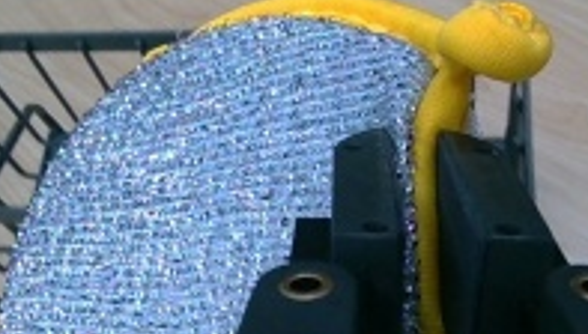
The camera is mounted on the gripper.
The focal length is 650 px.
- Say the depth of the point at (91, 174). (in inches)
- 5.2 inches.
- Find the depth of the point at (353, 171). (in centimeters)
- 9.2 centimeters.
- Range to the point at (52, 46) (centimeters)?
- 28.9 centimeters.
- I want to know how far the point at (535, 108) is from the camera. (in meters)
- 0.336 meters.
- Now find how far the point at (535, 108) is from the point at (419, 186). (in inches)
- 10.2 inches.
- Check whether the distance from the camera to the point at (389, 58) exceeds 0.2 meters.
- No.
